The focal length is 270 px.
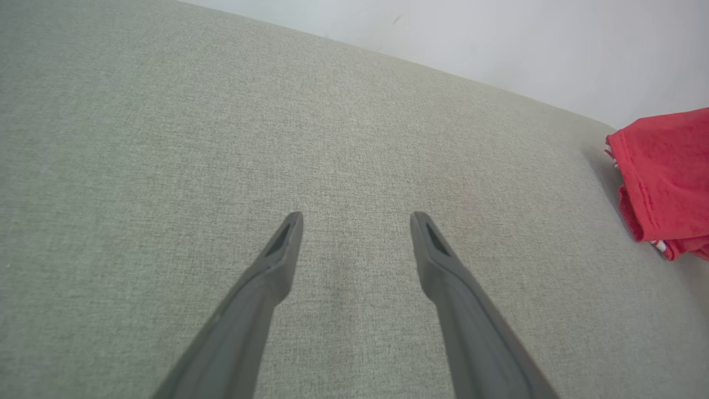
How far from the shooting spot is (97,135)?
0.523ft

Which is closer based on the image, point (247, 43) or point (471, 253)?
point (471, 253)

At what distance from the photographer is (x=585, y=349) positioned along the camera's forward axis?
180 millimetres

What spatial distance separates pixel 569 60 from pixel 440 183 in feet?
2.07

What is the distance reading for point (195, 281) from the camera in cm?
13.2

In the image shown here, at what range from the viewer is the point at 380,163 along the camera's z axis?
21.1 centimetres

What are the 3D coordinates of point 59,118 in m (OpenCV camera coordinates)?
(-0.182, -0.047, 0.160)

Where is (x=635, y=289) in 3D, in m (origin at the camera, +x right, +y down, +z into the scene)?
(0.257, 0.088, 0.229)

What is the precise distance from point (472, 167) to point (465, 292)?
202 mm

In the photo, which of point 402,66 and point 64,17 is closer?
point 64,17

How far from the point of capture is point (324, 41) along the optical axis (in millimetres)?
332

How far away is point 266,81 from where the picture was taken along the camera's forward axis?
0.761 ft

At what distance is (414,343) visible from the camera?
14.8 cm

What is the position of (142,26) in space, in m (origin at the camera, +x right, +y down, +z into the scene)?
(-0.192, -0.153, 0.239)

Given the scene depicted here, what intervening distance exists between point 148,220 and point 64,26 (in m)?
0.22

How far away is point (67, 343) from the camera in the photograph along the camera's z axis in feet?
0.35

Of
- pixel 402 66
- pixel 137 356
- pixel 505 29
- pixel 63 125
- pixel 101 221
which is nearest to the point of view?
pixel 137 356

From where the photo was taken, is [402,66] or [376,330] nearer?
[376,330]

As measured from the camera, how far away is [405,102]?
0.28m

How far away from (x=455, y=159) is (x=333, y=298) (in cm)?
16.5

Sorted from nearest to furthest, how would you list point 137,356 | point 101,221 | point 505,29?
point 137,356 → point 101,221 → point 505,29

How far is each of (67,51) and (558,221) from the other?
0.43 meters
